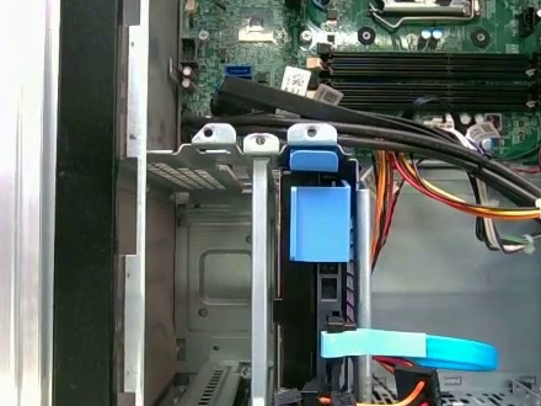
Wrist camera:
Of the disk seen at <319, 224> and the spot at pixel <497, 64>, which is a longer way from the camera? The spot at pixel <497, 64> is deeper.
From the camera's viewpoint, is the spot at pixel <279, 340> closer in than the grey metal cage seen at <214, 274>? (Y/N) Y
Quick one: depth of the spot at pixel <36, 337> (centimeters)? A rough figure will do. The spot at pixel <36, 337> sits about 33 cm away.
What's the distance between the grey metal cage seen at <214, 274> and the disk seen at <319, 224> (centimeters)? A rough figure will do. About 17 cm, straight-line.
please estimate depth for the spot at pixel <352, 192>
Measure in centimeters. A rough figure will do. About 18 cm.
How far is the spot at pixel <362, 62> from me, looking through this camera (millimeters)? Close to 308 mm.
